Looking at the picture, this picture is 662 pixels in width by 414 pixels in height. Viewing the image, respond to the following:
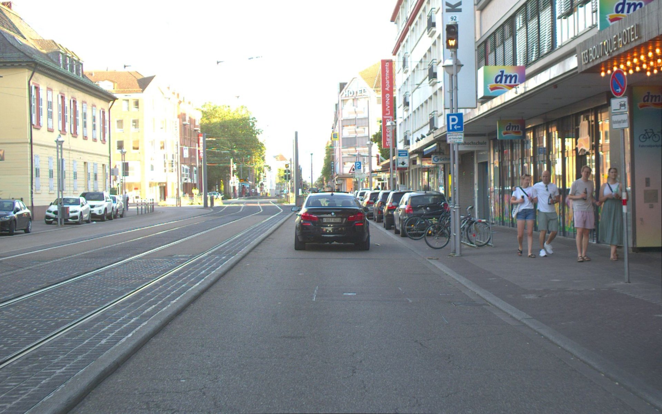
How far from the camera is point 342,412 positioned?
8.11 m

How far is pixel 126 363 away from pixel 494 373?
309 cm

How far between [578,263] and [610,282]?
4.59 metres

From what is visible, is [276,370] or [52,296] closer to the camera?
[276,370]

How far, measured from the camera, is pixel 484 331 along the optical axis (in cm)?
1291

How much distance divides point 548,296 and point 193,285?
5362 millimetres

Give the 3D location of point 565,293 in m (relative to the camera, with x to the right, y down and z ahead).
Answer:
(3.39, 1.29, 16.91)

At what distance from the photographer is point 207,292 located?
1663cm

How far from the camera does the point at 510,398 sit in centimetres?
864

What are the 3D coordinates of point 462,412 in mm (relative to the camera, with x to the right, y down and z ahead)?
(922, 1439, 8165)

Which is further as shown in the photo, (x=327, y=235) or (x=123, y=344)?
(x=327, y=235)

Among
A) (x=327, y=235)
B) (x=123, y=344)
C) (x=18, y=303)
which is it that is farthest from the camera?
(x=327, y=235)

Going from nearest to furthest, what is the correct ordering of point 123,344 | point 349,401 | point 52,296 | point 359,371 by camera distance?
1. point 349,401
2. point 359,371
3. point 123,344
4. point 52,296

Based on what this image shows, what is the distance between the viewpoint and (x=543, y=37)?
35040 mm

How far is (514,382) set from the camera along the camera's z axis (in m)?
9.44

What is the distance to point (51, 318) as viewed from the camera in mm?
13400

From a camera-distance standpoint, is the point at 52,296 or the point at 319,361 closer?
the point at 319,361

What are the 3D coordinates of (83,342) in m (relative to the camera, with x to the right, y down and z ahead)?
(-2.34, 1.33, 11.27)

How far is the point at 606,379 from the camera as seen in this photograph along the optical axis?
9648 millimetres

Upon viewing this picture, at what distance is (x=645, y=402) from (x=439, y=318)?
5727mm

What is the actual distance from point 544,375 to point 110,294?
8508 millimetres

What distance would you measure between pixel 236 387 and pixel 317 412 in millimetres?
1295

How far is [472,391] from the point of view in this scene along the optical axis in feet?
29.7
